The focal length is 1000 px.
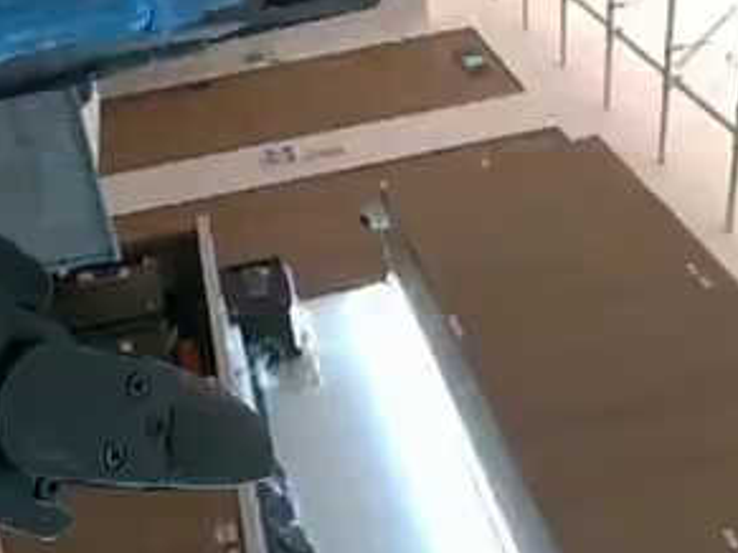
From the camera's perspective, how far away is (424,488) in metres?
2.95

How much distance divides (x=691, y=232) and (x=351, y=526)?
1.58m

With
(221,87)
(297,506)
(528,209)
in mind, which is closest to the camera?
(297,506)

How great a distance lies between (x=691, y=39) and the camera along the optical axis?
413.5 cm

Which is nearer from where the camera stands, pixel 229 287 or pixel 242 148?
pixel 229 287

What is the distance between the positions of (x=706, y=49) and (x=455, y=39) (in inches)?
53.53

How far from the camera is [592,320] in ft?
10.46

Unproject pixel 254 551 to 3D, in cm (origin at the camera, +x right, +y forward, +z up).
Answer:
(-29.9, 258.2, -71.0)

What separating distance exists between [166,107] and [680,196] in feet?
7.53

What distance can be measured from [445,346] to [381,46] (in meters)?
2.27

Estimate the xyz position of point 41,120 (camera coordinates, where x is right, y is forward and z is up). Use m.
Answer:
(-0.365, 1.076, 0.174)

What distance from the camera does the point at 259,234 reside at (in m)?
3.80

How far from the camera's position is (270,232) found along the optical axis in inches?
150.02

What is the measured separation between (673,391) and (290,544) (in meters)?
1.17

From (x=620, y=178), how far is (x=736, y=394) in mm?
1118

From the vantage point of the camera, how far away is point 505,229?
11.764 ft

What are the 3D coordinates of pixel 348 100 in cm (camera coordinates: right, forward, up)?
(-10.1, 459.6, 81.8)

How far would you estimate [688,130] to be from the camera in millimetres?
4163

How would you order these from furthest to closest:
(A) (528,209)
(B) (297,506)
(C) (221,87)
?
(C) (221,87) → (A) (528,209) → (B) (297,506)

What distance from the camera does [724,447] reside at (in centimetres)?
276.5

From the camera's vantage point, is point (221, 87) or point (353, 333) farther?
point (221, 87)

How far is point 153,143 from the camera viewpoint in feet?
14.28
